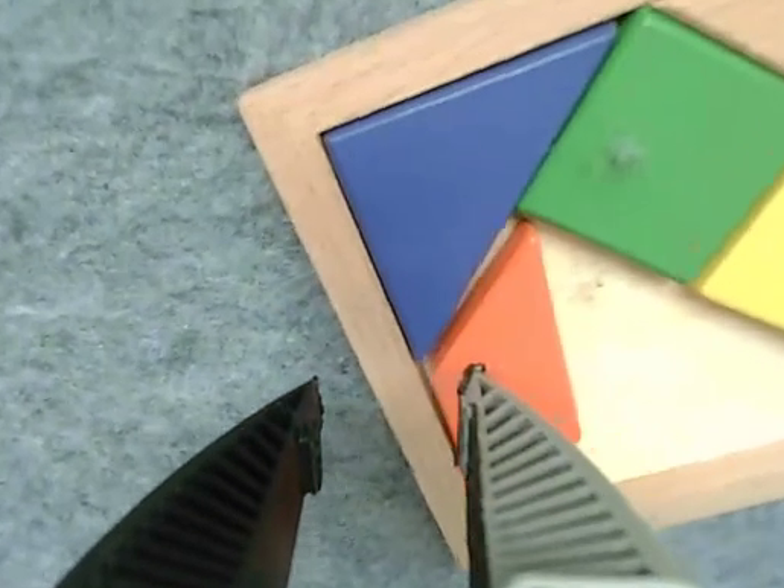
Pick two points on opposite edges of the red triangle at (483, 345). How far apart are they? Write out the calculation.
True size: about 2.3 cm
Edge pixels: (432, 357), (555, 329)
Size in the image = sqrt((555 - 432)^2 + (357 - 329)^2) = 126 px
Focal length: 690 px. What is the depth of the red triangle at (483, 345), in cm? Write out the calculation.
Depth = focal length * true size / size in the image = 690 * 2.3 / 126 = 12.6 cm
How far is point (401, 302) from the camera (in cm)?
12.5
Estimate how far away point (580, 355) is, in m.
0.138
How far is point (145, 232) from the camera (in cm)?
13.0
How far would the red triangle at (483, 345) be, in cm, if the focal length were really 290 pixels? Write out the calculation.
Depth = focal length * true size / size in the image = 290 * 2.3 / 126 = 5.3 cm
